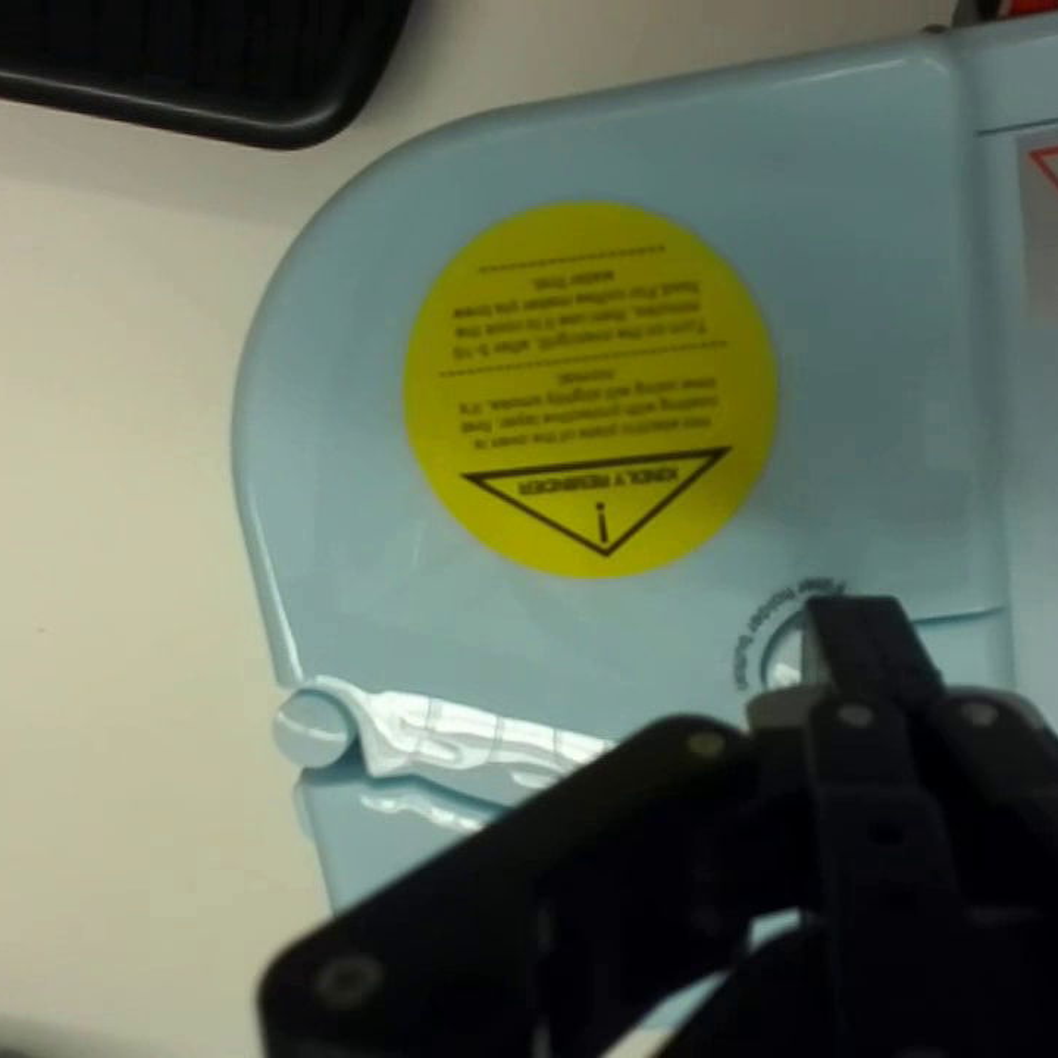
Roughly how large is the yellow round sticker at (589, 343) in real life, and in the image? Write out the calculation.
Real span ≈ 6.4 cm
Edge pixels: (589, 203), (589, 578)
Span in the image = 578 - 203 = 375 px
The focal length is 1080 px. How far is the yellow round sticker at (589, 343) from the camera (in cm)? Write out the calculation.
Depth = focal length * real span / span in the image = 1080 * 6.4 / 375 = 18.4 cm
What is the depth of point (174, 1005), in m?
0.472
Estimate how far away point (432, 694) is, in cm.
20.0
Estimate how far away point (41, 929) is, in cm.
46.5
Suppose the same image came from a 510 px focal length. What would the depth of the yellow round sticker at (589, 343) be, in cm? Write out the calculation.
Depth = focal length * real span / span in the image = 510 * 6.4 / 375 = 8.7 cm
